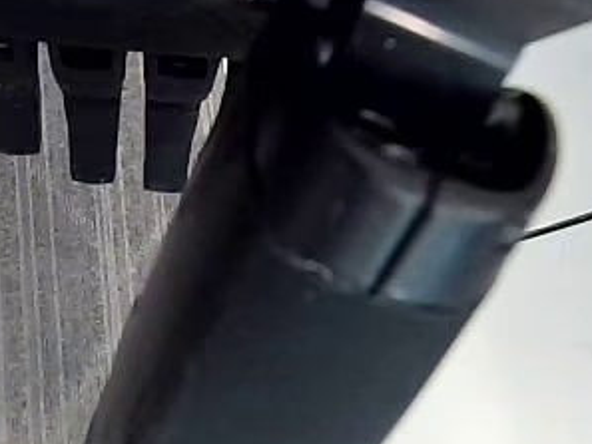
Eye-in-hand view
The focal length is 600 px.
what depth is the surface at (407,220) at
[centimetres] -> 5.0
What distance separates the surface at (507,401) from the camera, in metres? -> 0.323
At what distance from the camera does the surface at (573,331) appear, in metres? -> 0.279
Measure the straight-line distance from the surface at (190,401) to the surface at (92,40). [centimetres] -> 4.3
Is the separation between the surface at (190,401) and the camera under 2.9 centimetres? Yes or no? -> no
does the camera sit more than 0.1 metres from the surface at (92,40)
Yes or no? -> no
